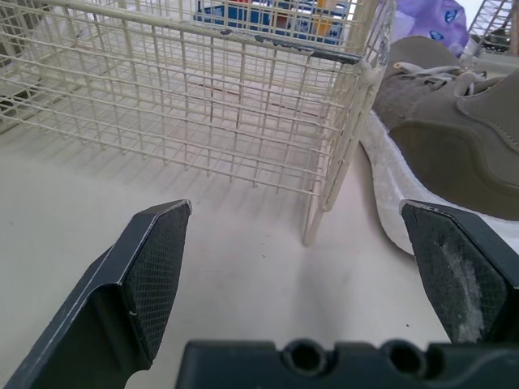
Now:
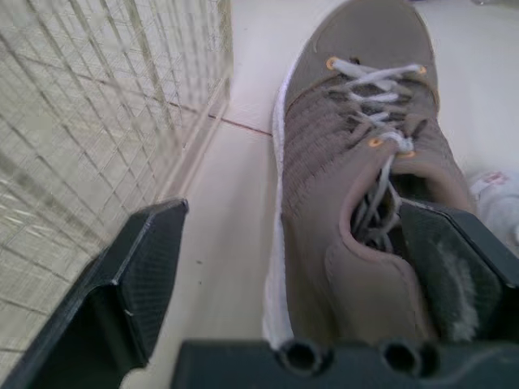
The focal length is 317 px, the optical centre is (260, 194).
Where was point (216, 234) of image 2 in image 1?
[324, 160]
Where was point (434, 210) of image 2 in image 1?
on the gripper
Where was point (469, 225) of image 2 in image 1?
on the gripper
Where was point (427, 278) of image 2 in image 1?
on the gripper
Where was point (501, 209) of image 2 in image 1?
out of view
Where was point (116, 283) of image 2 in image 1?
on the gripper
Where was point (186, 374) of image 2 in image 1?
on the gripper
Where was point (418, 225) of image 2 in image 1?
on the gripper
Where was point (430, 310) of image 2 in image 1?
on the gripper
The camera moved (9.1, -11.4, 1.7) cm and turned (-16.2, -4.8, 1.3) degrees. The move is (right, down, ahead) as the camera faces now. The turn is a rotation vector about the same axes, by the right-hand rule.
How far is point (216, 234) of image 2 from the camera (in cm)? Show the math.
In image 1: (324, 160)
Lens distortion: small
Without the rotation = (324, 160) rotated by (16.2, 4.8, -1.3) degrees = (356, 60)
Parallax in y = 60 - 234 = -174 px
Pixels from centre = 60 - 194 = -134 px
Depth = (focal length × move down - pixels from centre × move ahead) / parallax = (317 × (-11.4) - (-134) × 1.7) / (-174) = (-3613.8 - (-227.8)) / (-174) = -3386 / (-174) = 19.5 cm
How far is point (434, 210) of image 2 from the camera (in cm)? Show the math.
In image 1: it moves with the camera, so can't triangulate
Estimated depth ≈ 8.1 cm
